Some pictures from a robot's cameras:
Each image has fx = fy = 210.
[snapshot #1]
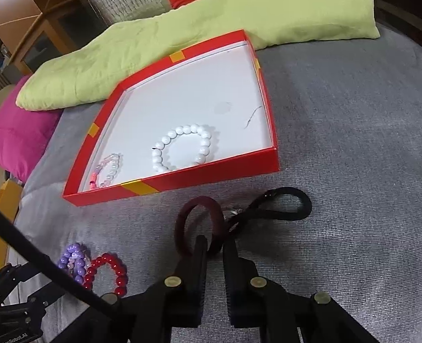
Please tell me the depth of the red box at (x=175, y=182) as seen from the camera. 178 mm
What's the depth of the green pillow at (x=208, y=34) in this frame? 316 mm
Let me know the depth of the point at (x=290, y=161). 164 mm
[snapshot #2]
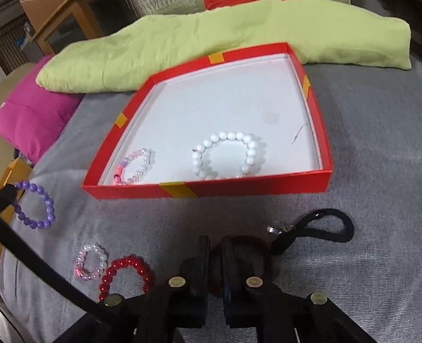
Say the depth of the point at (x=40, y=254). 209 mm
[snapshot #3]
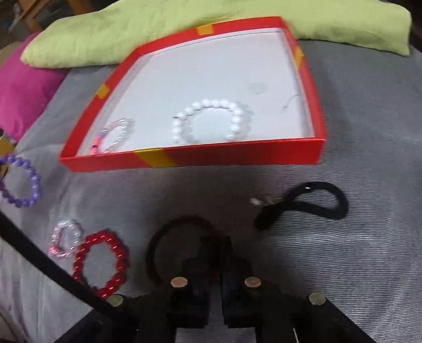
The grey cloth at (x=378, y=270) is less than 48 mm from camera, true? no
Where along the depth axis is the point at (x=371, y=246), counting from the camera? 99 mm
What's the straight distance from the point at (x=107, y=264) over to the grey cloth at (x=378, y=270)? 197 mm
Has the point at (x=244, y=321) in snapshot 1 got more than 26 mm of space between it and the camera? yes
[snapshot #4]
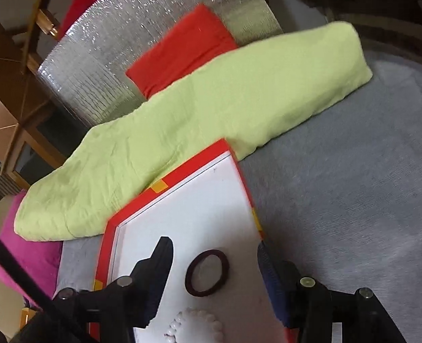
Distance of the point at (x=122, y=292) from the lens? 66 mm
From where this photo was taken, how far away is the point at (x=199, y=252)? 213 mm
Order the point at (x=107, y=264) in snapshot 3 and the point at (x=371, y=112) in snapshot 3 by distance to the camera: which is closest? the point at (x=107, y=264) in snapshot 3
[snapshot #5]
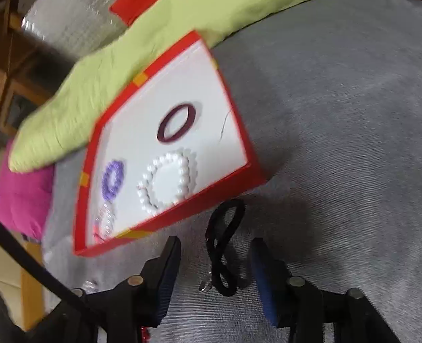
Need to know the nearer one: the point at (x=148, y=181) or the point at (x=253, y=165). the point at (x=253, y=165)
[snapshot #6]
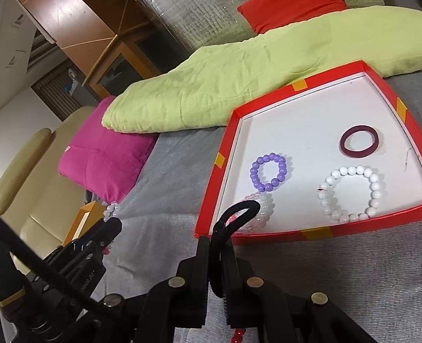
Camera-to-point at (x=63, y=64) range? 3372 mm
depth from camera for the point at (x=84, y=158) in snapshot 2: 316 mm
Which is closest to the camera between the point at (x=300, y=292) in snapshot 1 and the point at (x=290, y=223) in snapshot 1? the point at (x=300, y=292) in snapshot 1
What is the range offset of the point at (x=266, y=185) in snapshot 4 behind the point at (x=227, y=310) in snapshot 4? 80 mm
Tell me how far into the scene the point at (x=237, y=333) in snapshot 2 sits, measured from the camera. 108 mm
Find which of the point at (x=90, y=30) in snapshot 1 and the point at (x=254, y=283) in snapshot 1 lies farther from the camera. the point at (x=90, y=30) in snapshot 1
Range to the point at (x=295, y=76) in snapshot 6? 317 mm
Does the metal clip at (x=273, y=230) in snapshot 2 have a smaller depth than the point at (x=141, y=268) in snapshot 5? yes
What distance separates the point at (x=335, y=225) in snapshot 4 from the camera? 156 mm
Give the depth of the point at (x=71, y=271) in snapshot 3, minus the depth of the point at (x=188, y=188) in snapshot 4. -154 mm
